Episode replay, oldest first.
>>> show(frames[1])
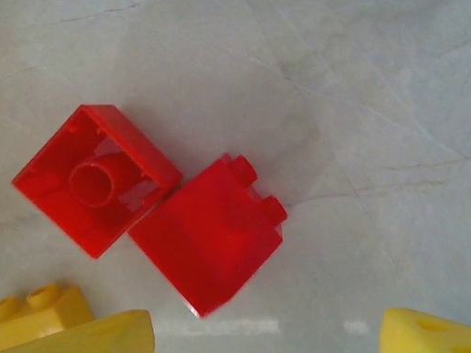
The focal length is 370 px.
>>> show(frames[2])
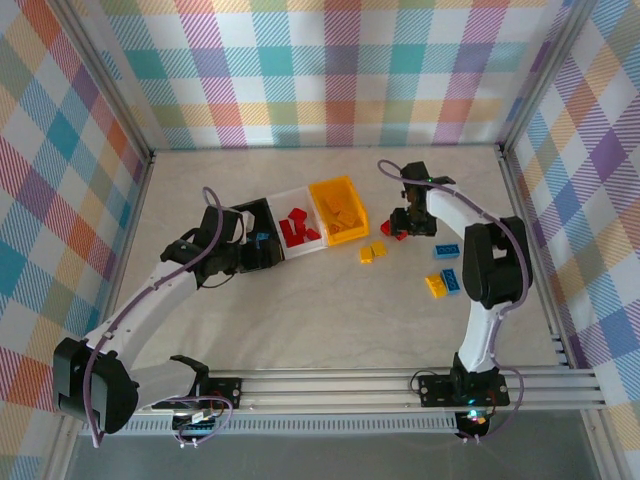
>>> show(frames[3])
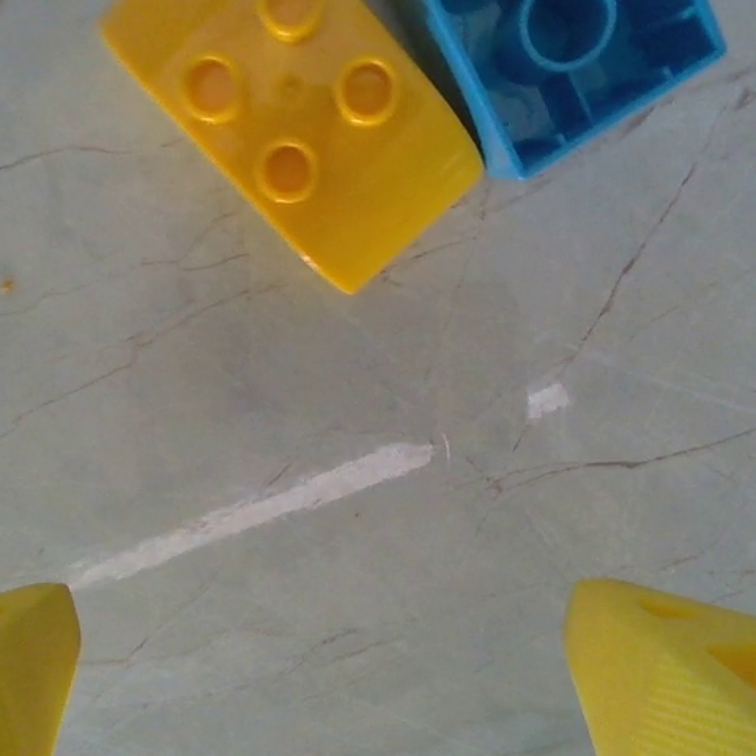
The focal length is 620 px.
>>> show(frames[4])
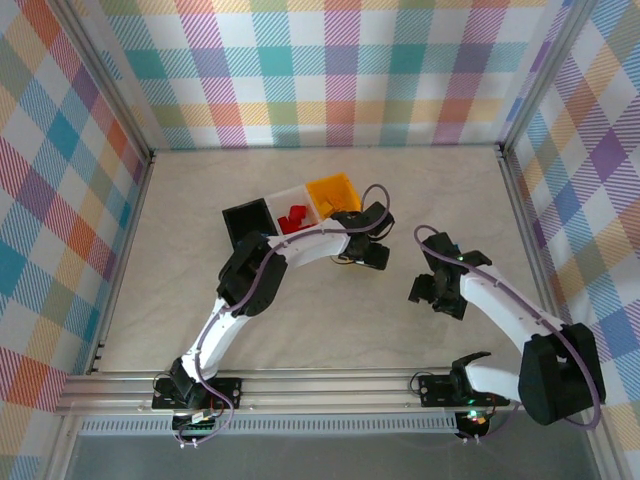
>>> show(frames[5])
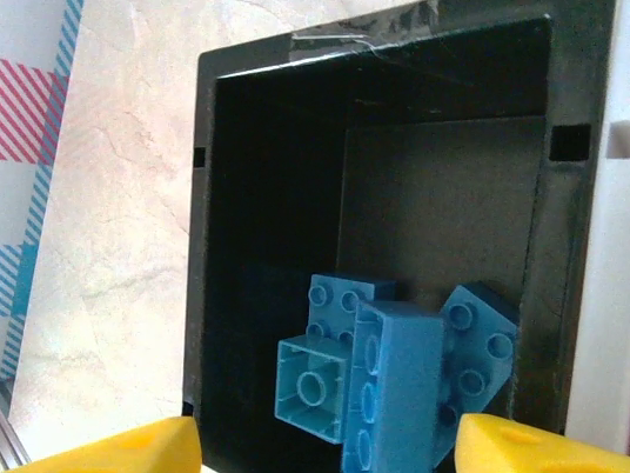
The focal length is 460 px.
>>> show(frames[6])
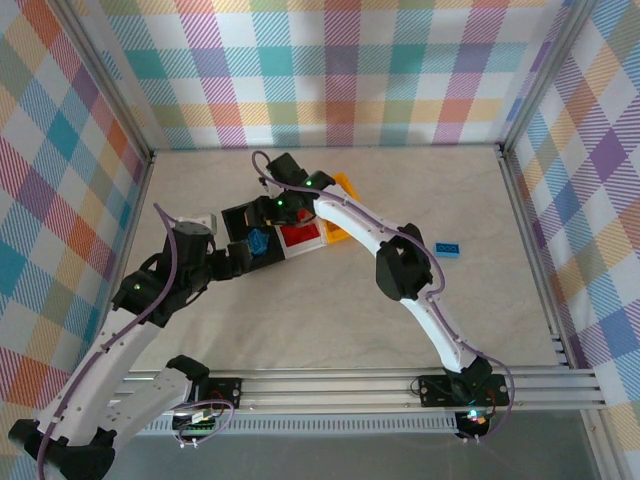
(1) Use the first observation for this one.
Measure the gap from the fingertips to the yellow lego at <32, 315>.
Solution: around 8.2cm
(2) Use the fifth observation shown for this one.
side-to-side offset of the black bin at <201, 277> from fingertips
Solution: left 4.2cm
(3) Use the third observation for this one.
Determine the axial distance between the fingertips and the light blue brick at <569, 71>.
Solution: around 3.0cm
